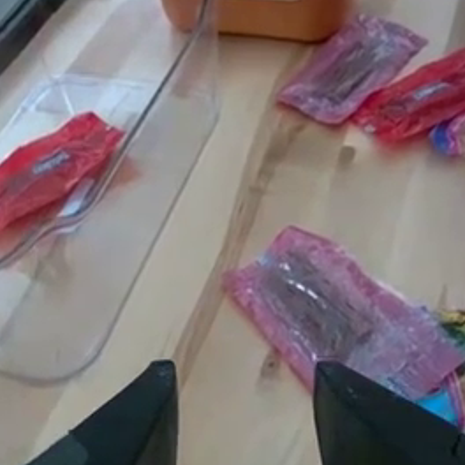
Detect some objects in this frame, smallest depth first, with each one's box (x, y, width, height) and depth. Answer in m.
pink plastic packet: [224, 227, 241, 173]; 0.284 m
pink plastic packet: [278, 14, 148, 111]; 0.389 m

